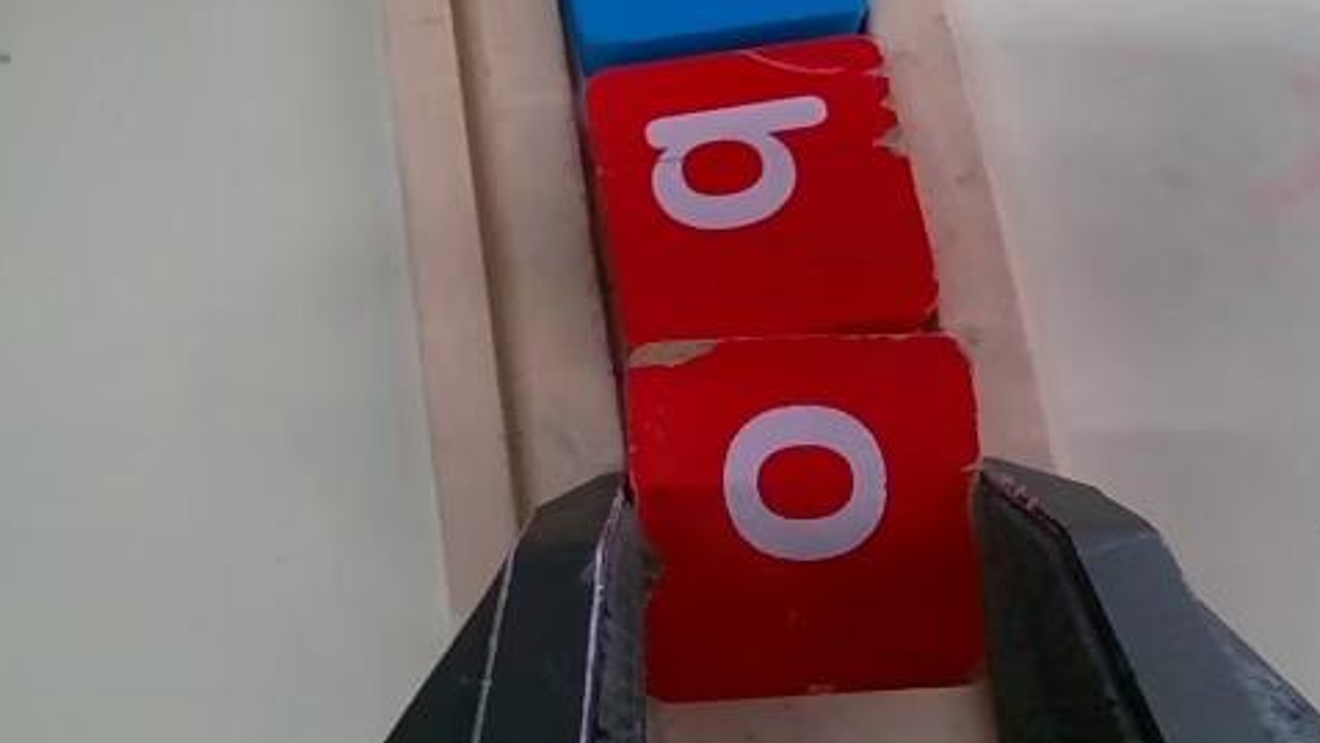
> What's the distance to the small red letter block located at <802, 465> from the camera position?
[A] 9.4 cm [B] 29.9 cm [C] 16.8 cm [D] 5.3 cm
[A] 9.4 cm
> How wide is the small red letter block located at <802, 465> where the fingers would close on it?
2.8 cm
